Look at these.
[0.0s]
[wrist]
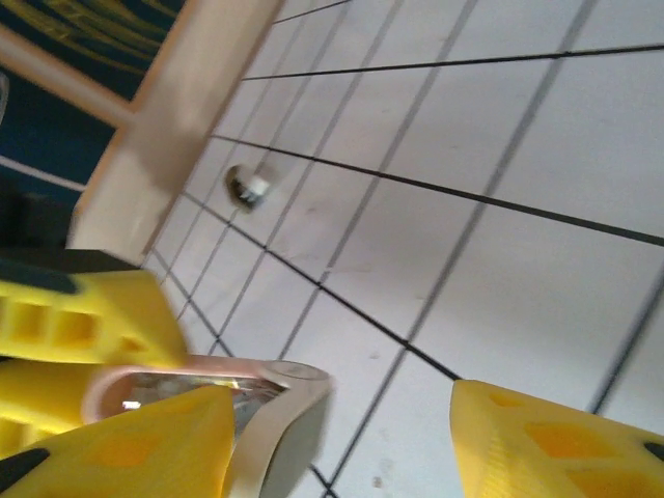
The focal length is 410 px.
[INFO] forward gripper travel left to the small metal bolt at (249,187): 35.3 centimetres
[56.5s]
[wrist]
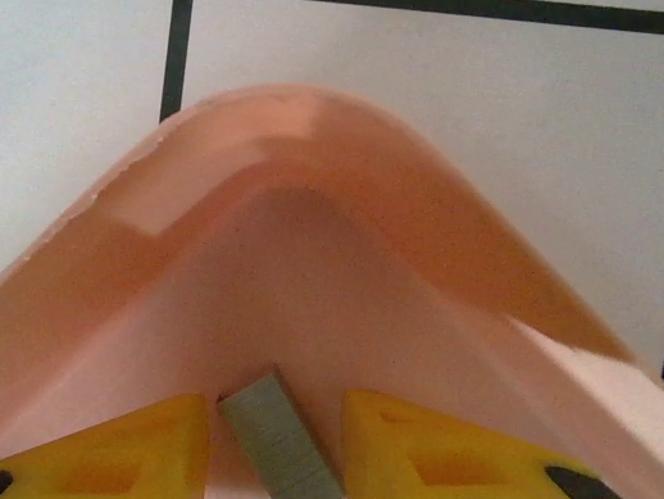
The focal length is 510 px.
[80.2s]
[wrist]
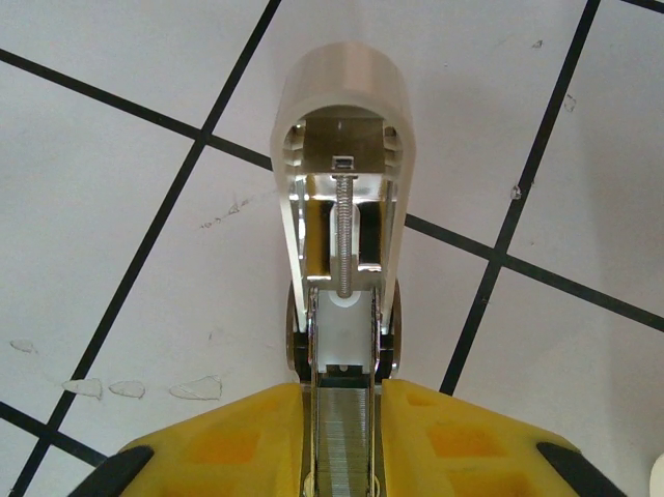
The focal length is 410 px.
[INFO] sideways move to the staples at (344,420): 0.1 centimetres right
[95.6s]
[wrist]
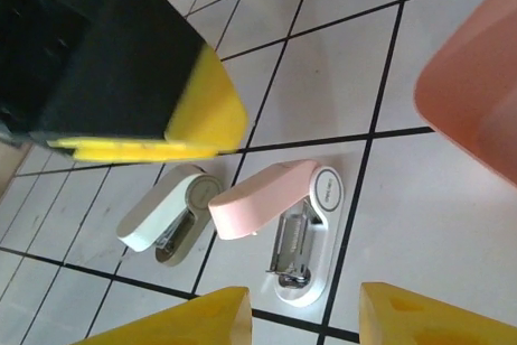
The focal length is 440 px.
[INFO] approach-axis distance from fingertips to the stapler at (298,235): 10.1 centimetres
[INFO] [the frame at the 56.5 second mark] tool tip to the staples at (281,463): 1.1 centimetres
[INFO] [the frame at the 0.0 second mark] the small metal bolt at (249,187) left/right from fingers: 9.1 centimetres left
